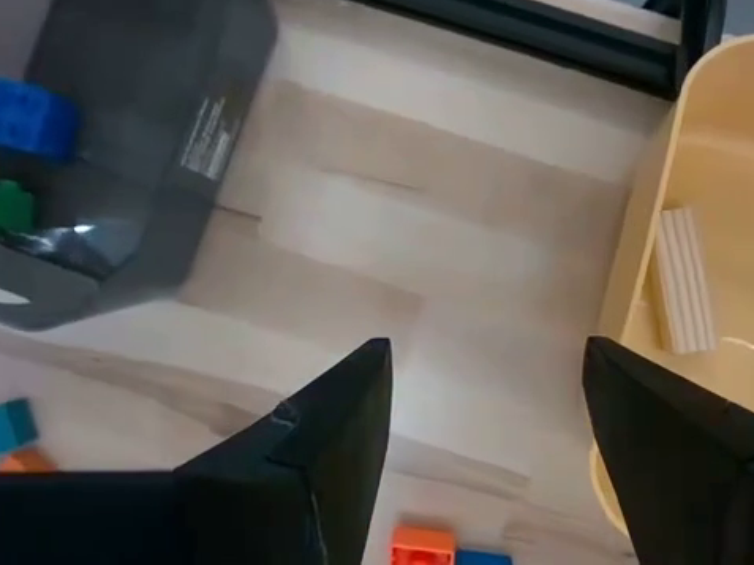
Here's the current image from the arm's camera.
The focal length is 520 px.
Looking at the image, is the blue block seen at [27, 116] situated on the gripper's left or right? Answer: For the blue block seen at [27, 116], it's left.
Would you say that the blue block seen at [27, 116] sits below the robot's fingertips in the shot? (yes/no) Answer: No.
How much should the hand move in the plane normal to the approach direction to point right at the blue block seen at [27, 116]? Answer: The gripper should go 0.224 metres left and 0.042 metres up.
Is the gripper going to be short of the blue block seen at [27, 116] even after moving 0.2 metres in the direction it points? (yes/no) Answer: No.
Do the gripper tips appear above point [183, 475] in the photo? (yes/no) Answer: Yes.
